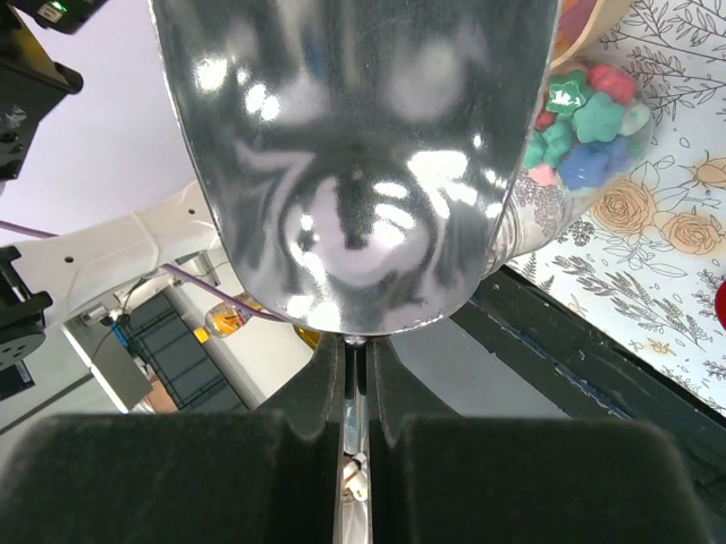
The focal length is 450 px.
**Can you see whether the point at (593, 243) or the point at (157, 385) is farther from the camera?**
point at (157, 385)

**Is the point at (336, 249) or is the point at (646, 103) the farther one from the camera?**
point at (646, 103)

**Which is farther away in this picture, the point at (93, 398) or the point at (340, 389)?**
point at (93, 398)

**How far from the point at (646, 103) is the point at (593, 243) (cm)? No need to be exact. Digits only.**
10

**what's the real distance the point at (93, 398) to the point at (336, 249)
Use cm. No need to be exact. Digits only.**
330

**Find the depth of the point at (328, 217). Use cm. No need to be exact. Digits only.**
9

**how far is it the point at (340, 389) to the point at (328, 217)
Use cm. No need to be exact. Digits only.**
4

